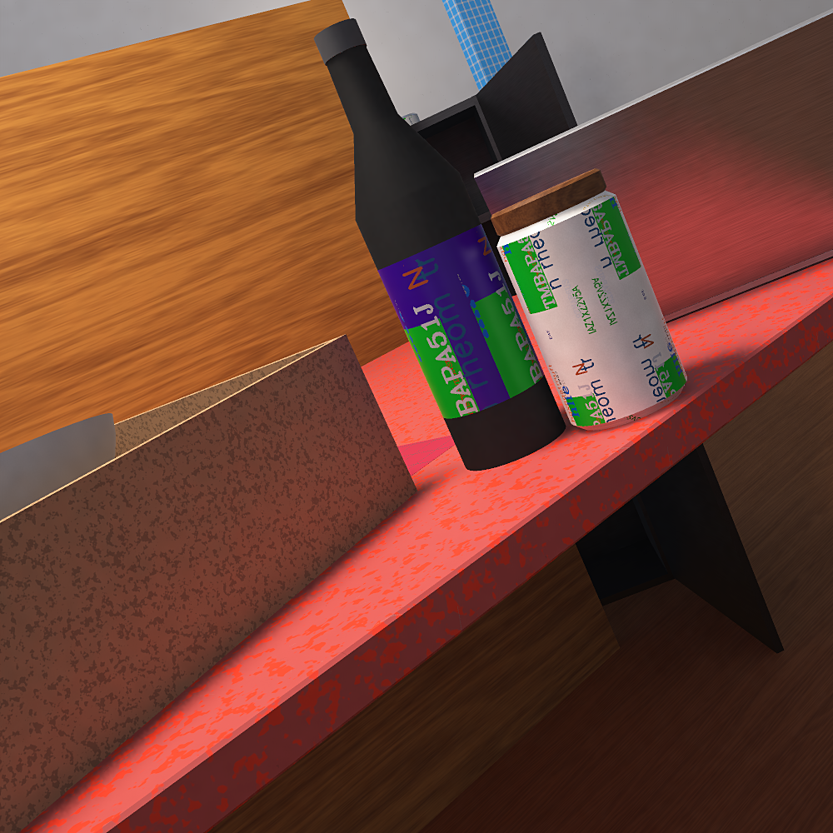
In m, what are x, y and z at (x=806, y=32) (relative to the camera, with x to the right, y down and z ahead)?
(0.290, -0.286, 0.695)

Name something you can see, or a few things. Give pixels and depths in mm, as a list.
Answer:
- laptop [710, 169]: 754 mm

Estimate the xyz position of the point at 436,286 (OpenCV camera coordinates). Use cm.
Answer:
(1.3, -8.3, 59.7)

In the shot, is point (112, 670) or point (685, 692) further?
point (685, 692)

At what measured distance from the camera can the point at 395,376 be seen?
1275mm

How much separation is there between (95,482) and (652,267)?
52.1 cm

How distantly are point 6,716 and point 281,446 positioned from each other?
21.7 centimetres

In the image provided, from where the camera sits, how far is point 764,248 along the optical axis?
2.595 feet

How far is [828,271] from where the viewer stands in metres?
0.755

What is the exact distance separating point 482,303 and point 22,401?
0.886 metres

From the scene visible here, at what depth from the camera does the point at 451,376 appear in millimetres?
614

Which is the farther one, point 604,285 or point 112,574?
point 604,285

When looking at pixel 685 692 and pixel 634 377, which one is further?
pixel 685 692

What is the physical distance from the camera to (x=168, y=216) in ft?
4.622

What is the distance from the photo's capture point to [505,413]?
2.010 ft

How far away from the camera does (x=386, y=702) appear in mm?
1543

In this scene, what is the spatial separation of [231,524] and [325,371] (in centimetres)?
13.1

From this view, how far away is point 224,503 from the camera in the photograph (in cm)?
52.3
